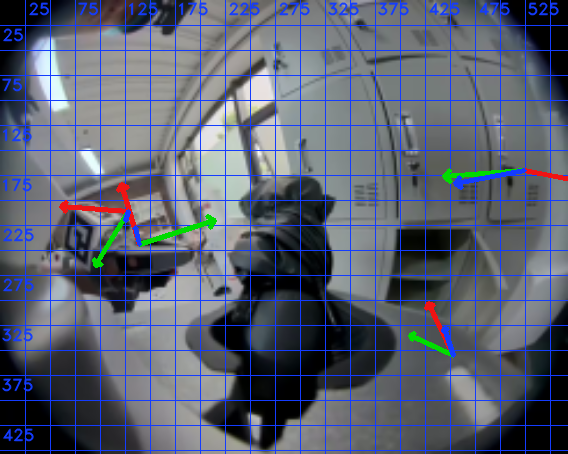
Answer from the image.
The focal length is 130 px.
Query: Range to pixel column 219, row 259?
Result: 147.4 cm
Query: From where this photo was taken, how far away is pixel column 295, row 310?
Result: 8.0 cm
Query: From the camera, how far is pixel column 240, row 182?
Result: 186.2 cm
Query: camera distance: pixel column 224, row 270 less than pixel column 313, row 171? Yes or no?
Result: no
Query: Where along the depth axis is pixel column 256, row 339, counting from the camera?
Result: 6.8 cm
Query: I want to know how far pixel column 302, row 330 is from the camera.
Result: 7.3 cm
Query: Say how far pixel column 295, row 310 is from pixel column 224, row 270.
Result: 169.1 cm
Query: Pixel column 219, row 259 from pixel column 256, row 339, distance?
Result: 164.3 cm
